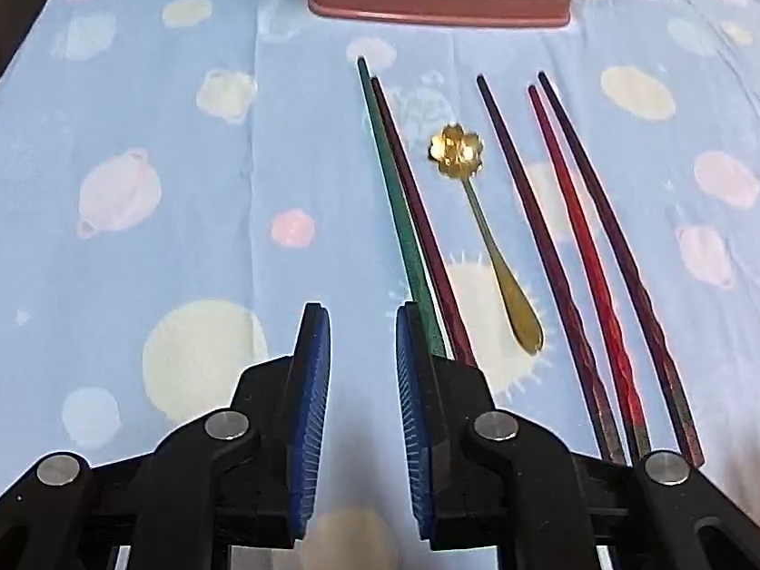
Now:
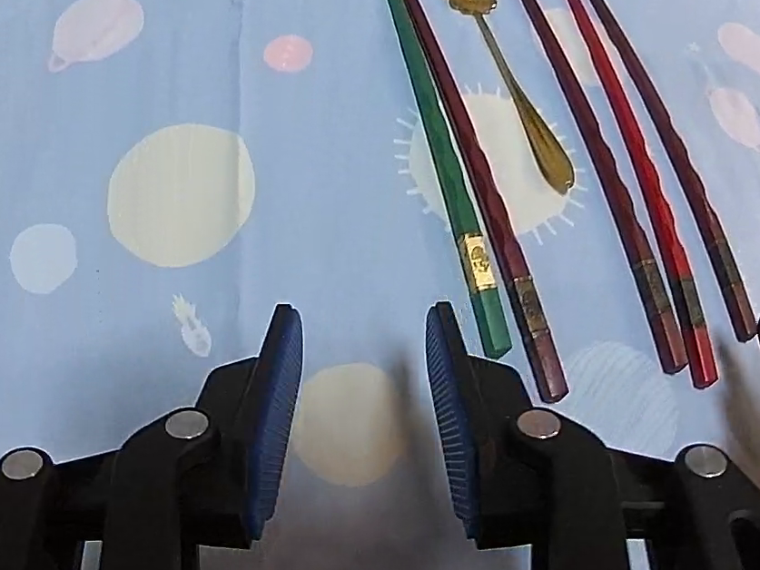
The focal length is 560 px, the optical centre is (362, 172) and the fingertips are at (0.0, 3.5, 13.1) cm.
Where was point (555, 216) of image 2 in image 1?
[525, 375]
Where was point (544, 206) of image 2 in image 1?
[515, 367]
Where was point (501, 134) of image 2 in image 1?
[480, 301]
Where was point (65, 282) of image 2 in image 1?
[112, 438]
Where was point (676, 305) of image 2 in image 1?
[629, 446]
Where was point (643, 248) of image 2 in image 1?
[601, 400]
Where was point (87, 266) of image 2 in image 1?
[130, 424]
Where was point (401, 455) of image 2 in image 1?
out of view
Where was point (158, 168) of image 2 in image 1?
[185, 341]
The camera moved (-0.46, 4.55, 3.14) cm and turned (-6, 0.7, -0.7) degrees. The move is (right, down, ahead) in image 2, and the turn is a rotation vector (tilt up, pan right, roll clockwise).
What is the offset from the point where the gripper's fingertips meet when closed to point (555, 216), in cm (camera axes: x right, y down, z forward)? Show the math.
Same point in image 1: (525, 375)
Lens distortion: too large to triangulate
Estimated depth ≈ 18.6 cm
Right of the camera ≈ 6.7 cm
Down from the camera ≈ 1.5 cm
Offset = (right, down, depth) - fingertips = (6.7, 1.5, 18.6) - (0.0, 3.5, 13.1) = (6.7, -2.0, 5.5) cm
Would the fingertips close on that exact spot? no
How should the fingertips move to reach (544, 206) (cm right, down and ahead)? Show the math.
Same point in image 1: (515, 367)
Lens distortion: too large to triangulate
Estimated depth ≈ 18.8 cm
Right of the camera ≈ 6.4 cm
Down from the camera ≈ 1.2 cm
Offset = (right, down, depth) - fingertips = (6.4, 1.2, 18.8) - (0.0, 3.5, 13.1) = (6.4, -2.3, 5.7) cm
Would the fingertips close on that exact spot? no
